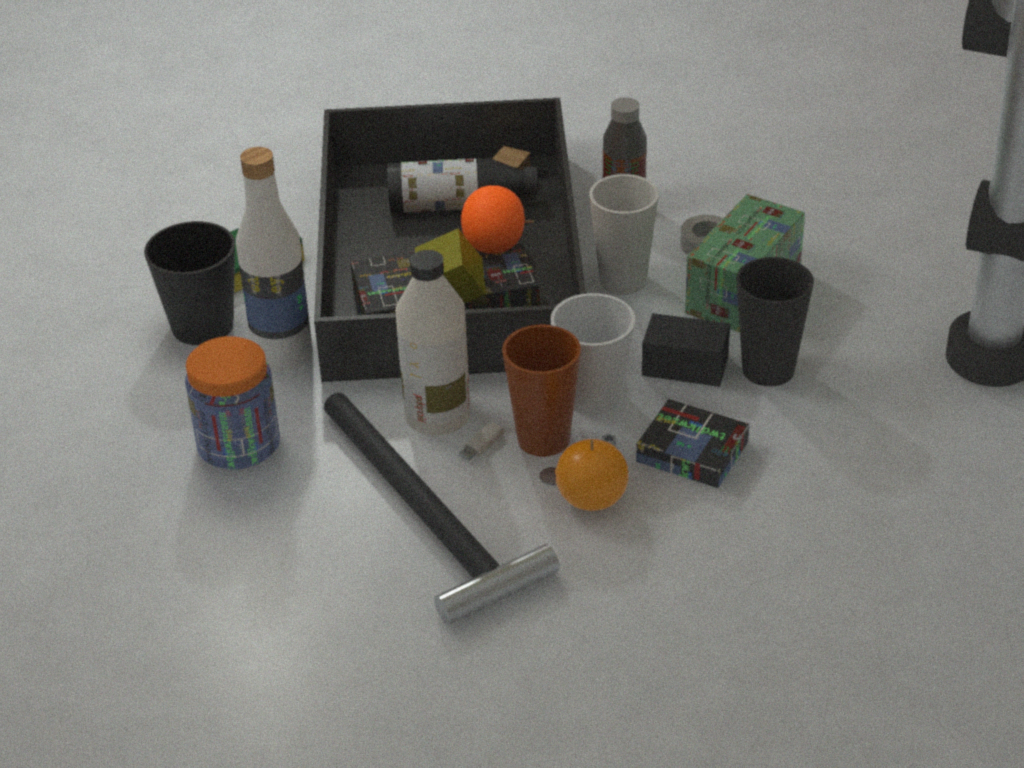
camera to the jar located at x=232, y=403 longer than camera to the point at x=587, y=247?
[1] Yes [2] No

[2]

What's the depth to the cup located at x=598, y=348?
[1] 3.20 m [2] 5.83 m [3] 1.76 m

[3]

Which is the far one, the point at x=369, y=313 or the point at x=293, y=15?
[1] the point at x=293, y=15 [2] the point at x=369, y=313

[1]

quick q: the point at x=449, y=589 farther from cam than the point at x=850, y=116?
[1] No [2] Yes

[1]

How far is the point at x=661, y=466 from where the picture was taken?
[1] 18.05 m [2] 1.76 m [3] 8.31 m [4] 3.83 m

[2]

Distance of the point at x=513, y=433 from the lens?
[1] 1.81 m [2] 1.13 m

[1]

Estimate the true distance between the cup located at x=598, y=348 and the jar located at x=232, y=403.
[1] 0.51 m [2] 0.33 m [3] 0.78 m

[2]

